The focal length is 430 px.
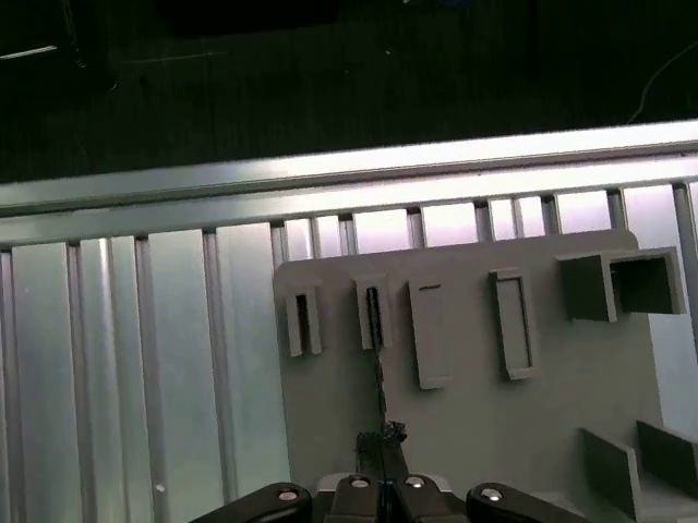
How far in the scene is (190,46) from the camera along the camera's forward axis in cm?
109.5

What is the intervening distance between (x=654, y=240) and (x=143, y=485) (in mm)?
325

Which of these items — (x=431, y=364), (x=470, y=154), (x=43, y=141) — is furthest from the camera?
(x=43, y=141)

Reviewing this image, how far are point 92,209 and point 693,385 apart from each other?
36.3 centimetres

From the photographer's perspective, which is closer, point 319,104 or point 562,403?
point 562,403

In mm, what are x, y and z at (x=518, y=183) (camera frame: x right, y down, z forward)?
(100, -49, 252)

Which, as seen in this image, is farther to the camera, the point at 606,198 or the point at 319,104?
the point at 319,104

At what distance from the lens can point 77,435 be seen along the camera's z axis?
0.24 m

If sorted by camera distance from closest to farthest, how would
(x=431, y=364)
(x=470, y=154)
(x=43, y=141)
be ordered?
(x=431, y=364)
(x=470, y=154)
(x=43, y=141)

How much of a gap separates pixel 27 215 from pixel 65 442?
13.2cm

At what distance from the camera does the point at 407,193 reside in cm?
25.1

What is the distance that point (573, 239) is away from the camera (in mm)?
245

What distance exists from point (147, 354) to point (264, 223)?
0.10 metres

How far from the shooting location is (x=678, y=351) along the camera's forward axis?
247 millimetres

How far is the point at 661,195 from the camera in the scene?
0.828 feet

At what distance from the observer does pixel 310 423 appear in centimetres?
23.8

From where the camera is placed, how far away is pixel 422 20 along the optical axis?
111.1 cm

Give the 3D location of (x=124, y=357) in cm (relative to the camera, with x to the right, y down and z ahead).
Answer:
(-12.6, 5.1, 24.3)

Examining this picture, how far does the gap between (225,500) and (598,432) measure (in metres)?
0.21

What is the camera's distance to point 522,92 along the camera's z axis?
3.607 feet

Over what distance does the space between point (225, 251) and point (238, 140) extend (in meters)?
0.91

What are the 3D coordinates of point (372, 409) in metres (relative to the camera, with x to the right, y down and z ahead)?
(0.014, 0.078, 0.238)

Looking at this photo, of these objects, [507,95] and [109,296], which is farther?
[507,95]
